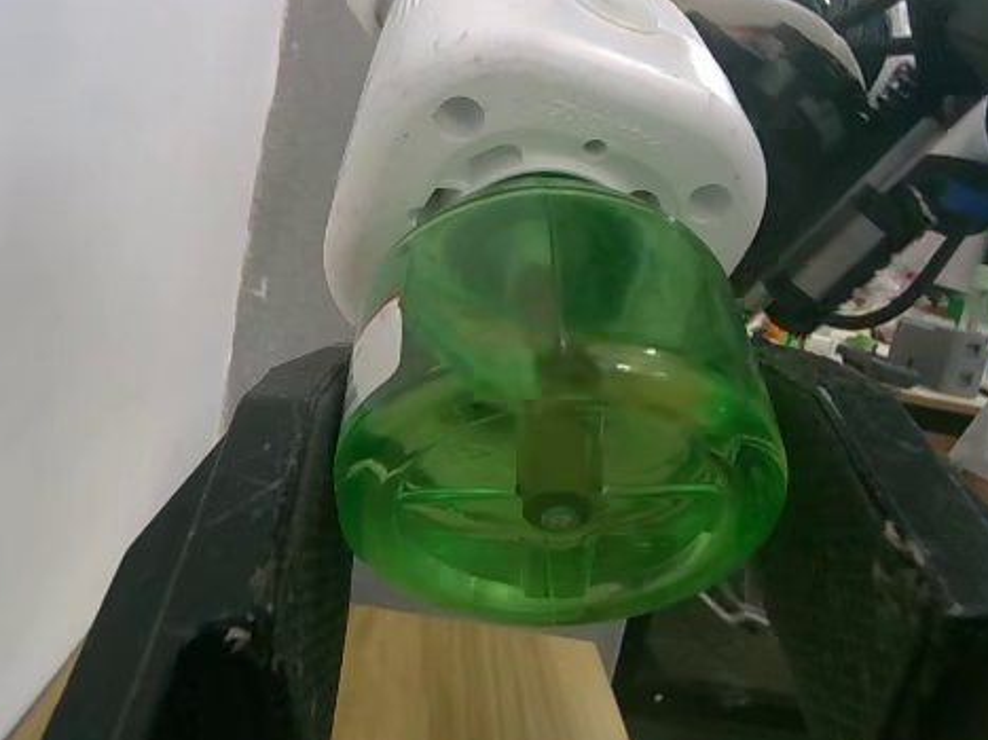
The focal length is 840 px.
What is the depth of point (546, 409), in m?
0.067
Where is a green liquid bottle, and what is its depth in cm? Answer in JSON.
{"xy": [561, 455], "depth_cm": 7.0}
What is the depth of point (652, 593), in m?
0.080
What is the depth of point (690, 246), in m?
0.082
